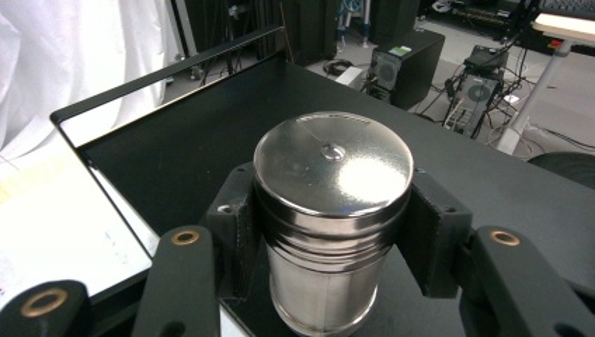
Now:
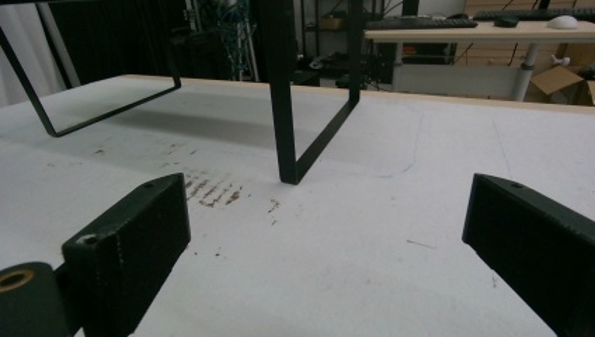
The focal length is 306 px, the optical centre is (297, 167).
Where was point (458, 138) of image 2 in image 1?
out of view
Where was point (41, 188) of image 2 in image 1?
out of view
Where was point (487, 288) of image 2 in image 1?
out of view
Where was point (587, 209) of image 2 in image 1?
out of view
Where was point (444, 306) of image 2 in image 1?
out of view
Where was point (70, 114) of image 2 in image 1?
hidden
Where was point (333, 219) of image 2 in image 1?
out of view
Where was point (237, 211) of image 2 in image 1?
out of view
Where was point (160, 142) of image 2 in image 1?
out of view
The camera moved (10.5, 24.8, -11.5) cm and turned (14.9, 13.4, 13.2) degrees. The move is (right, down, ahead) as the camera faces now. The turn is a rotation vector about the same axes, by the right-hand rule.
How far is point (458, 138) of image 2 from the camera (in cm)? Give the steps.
In image 1: out of view, so can't triangulate
Depth by eye ≈ 29.1 cm
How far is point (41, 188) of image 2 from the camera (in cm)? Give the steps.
In image 1: out of view, so can't triangulate
Depth by eye ≈ 25.5 cm
